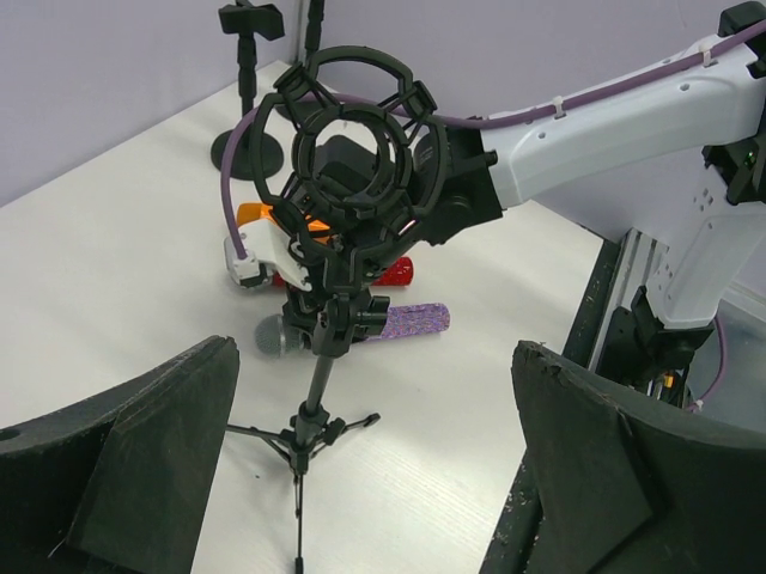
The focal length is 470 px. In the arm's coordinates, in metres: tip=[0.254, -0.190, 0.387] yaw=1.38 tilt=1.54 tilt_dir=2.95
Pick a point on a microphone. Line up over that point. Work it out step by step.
Microphone: at (278, 340)
Going straight down, the gripper lands at: (301, 550)
Gap right in the picture ≈ -0.046 m
Gap up in the picture ≈ 0.196 m
Picture right, in the arm's axes = (cos(yaw), sin(yaw)) = (cos(1.38), sin(1.38)) = (0.190, 0.982)
Picture up, in the arm's axes = (-sin(yaw), cos(yaw)) = (-0.982, 0.190)
Move = gap right × picture right + gap up × picture up = -0.046 × (0.190, 0.982) + 0.196 × (-0.982, 0.190) = (-0.201, -0.008) m
Target = tip + move = (0.254, -0.190) + (-0.201, -0.008) = (0.053, -0.198) m
Distance to move = √((-0.201)² + (-0.008)²) = 0.201 m
Lined up before the move (within 0.02 m)? 0.201 ≥ 0.02, so no
